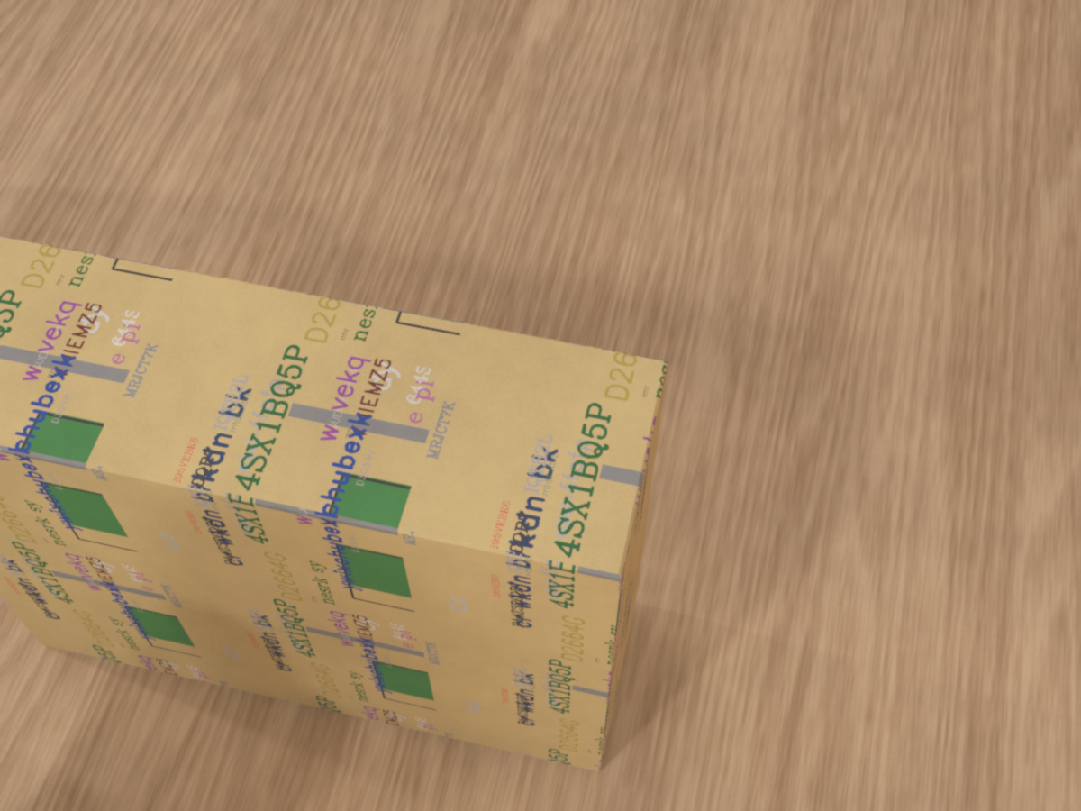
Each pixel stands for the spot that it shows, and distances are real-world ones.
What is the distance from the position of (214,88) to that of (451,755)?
0.334 metres

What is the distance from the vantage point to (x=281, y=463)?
32.7 centimetres

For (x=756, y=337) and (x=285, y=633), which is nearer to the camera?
(x=285, y=633)

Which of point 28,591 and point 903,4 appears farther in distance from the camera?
point 903,4

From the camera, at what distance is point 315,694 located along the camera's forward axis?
17.42 inches

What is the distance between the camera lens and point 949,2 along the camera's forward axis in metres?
0.639

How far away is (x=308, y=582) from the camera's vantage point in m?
0.359

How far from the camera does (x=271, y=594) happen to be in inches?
14.67

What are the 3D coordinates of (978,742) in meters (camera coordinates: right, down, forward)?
(0.148, 0.114, 0.448)

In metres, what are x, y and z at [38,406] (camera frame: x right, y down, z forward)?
(-0.128, 0.000, 0.336)

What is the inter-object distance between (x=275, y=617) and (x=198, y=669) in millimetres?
77

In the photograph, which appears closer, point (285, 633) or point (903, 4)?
point (285, 633)

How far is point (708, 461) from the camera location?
1.660 feet

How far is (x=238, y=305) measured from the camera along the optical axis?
35.3 centimetres

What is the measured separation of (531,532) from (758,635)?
179 mm

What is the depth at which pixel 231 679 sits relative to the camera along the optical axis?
0.451m

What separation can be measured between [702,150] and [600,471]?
300 millimetres

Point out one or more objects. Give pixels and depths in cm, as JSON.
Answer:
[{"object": "box", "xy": [322, 497], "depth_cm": 32.2}]
